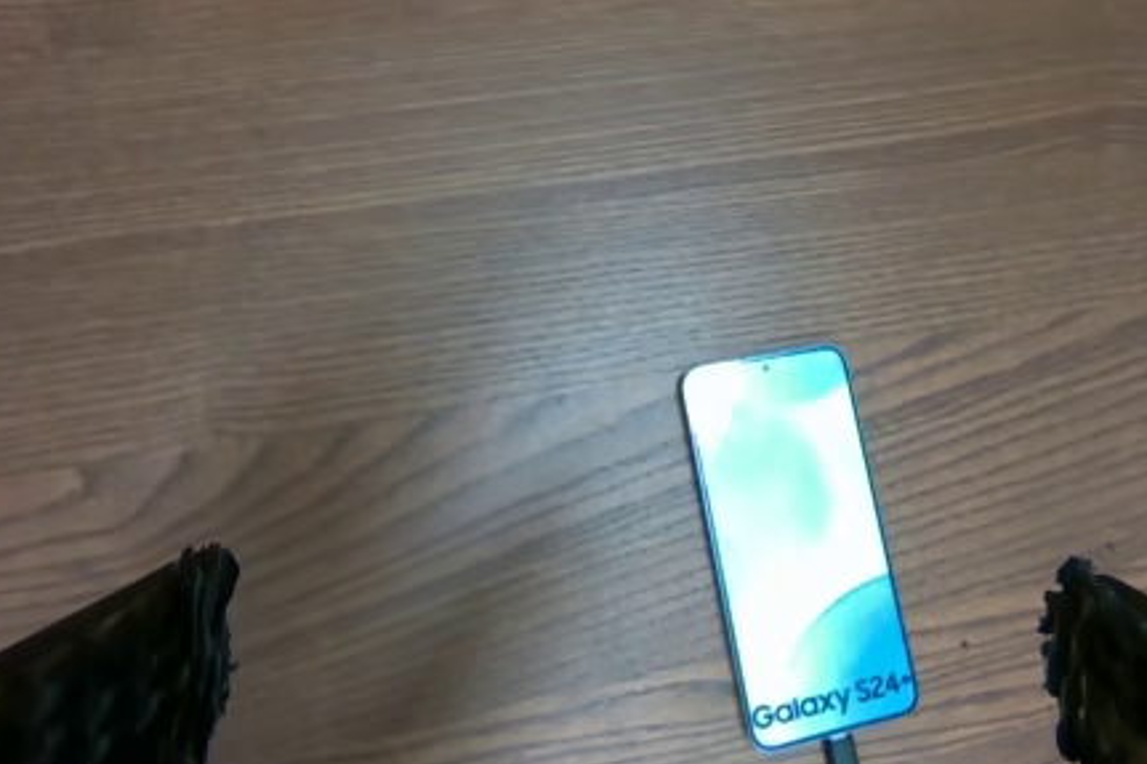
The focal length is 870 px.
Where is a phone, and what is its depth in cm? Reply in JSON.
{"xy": [826, 680], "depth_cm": 35.4}
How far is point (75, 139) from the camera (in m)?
0.349
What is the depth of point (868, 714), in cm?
35.4
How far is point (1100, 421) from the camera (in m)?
0.409
